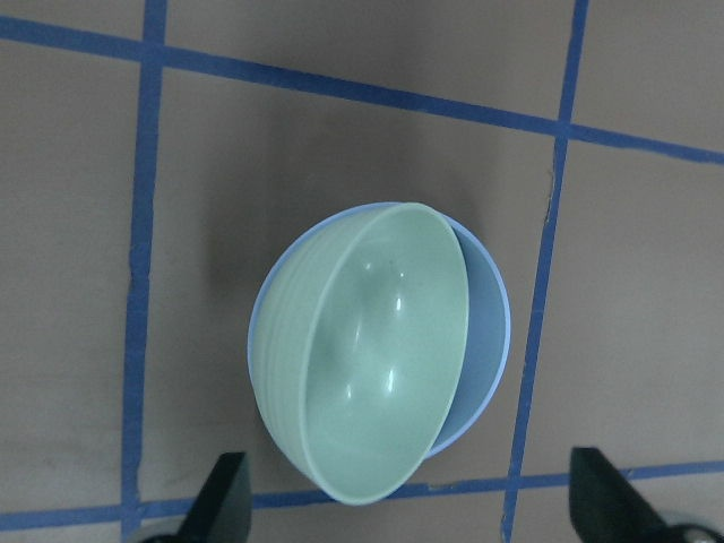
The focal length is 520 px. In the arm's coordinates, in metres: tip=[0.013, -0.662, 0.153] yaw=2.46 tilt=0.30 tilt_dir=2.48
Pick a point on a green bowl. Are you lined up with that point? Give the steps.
Green bowl: at (360, 330)
Spot straight below the gripper: (318, 356)
Offset right in the image ≈ 0.026 m
Offset up in the image ≈ 0.009 m
Image right, in the arm's axes = (cos(yaw), sin(yaw)) = (cos(2.46), sin(2.46)) = (-0.777, 0.630)
Image up, in the arm's axes = (-sin(yaw), cos(yaw)) = (-0.630, -0.777)
Move = offset right × image right + offset up × image up = 0.026 × (-0.777, 0.630) + 0.009 × (-0.630, -0.777) = (-0.026, 0.009) m
Target = tip + move = (0.013, -0.662) + (-0.026, 0.009) = (-0.013, -0.653) m
Length of the move = √((-0.026)² + 0.009²) = 0.028 m
Lined up (within 0.02 m)? 0.028 ≥ 0.02, so no
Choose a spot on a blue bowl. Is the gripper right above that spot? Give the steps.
Blue bowl: at (489, 325)
Spot straight below the gripper: (318, 356)
Offset right in the image ≈ 0.087 m
Offset up in the image ≈ 0.015 m
Image right, in the arm's axes = (cos(yaw), sin(yaw)) = (cos(2.46), sin(2.46)) = (-0.777, 0.630)
Image up, in the arm's axes = (-sin(yaw), cos(yaw)) = (-0.630, -0.777)
Move = offset right × image right + offset up × image up = 0.087 × (-0.777, 0.630) + 0.015 × (-0.630, -0.777) = (-0.077, 0.043) m
Target = tip + move = (0.013, -0.662) + (-0.077, 0.043) = (-0.064, -0.619) m
Length of the move = √((-0.077)² + 0.043²) = 0.088 m
Lined up (within 0.02 m)? 0.088 ≥ 0.02, so no
